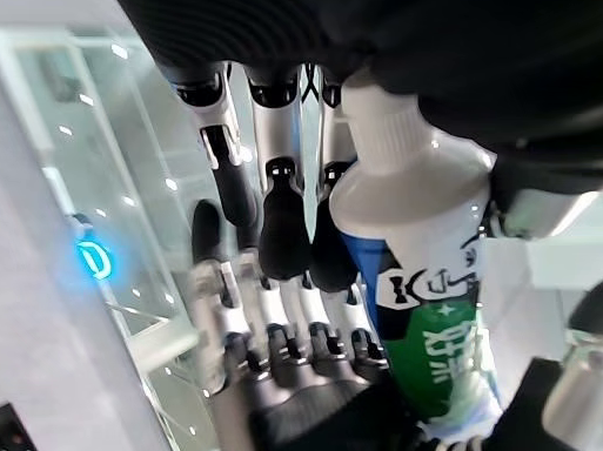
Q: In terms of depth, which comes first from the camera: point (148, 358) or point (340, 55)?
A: Point (340, 55)
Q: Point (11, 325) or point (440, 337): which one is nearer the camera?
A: Point (440, 337)
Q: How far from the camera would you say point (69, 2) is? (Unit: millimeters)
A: 479 millimeters
